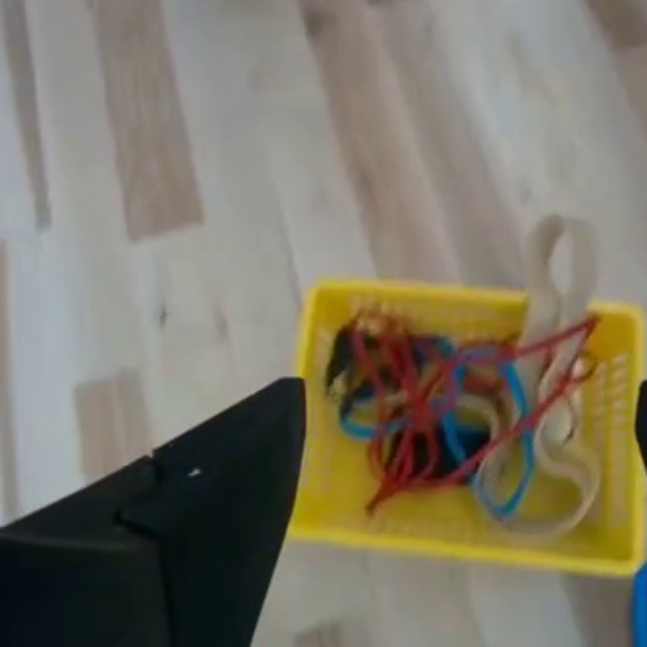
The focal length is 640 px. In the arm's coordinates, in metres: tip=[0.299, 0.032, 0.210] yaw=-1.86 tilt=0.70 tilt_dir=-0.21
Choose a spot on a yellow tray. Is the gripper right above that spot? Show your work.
Yellow tray: at (432, 521)
Spot straight below the gripper: (465, 475)
Gap right in the picture ≈ -0.016 m
Gap up in the picture ≈ -0.019 m
Picture right, in the arm's axes = (cos(yaw), sin(yaw)) = (cos(-1.86), sin(-1.86)) = (-0.285, -0.958)
Picture up, in the arm's axes = (-sin(yaw), cos(yaw)) = (0.958, -0.285)
Move = gap right × picture right + gap up × picture up = -0.016 × (-0.285, -0.958) + (-0.019) × (0.958, -0.285) = (-0.014, 0.021) m
Target = tip + move = (0.299, 0.032) + (-0.014, 0.021) = (0.285, 0.053) m
Distance to move = √((-0.014)² + 0.021²) = 0.025 m
Lined up (within 0.02 m)? 0.025 ≥ 0.02, so no
